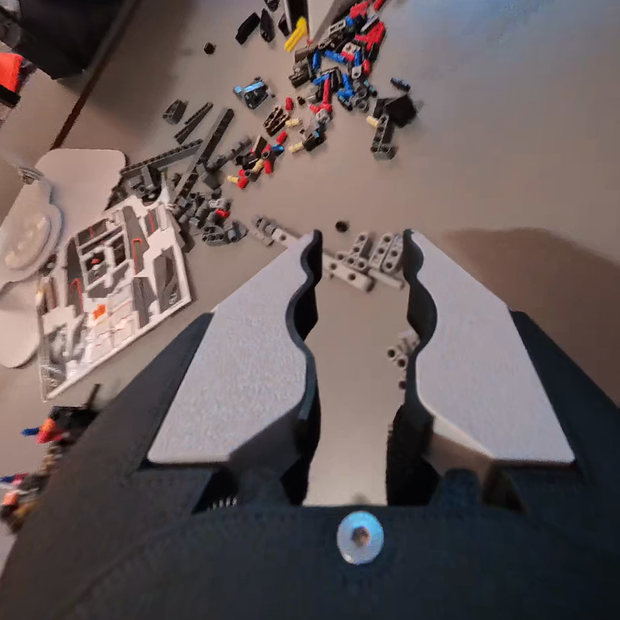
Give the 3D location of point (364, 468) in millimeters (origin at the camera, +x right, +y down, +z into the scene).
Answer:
(32, 83, 207)

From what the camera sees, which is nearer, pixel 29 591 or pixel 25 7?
pixel 29 591

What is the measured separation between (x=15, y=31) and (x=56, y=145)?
132mm

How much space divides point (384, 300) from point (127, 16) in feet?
1.80

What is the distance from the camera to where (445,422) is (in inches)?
2.62

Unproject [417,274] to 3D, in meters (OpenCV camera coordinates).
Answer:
(0.031, -0.010, 0.102)

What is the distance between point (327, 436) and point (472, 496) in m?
0.17

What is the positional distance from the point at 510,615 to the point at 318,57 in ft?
1.18

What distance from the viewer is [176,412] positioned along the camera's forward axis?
0.249 feet

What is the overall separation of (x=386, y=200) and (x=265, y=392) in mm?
195

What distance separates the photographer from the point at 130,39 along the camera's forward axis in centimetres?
48.0

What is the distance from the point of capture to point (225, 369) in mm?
83

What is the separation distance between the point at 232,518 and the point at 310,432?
2.6cm

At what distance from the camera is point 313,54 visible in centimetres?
30.3

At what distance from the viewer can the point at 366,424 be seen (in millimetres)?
213

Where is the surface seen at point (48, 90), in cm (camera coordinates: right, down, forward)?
(-34.5, -29.9, 54.5)

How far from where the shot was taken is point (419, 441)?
0.242ft

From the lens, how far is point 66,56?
1.616ft

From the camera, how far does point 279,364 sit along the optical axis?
0.08 m
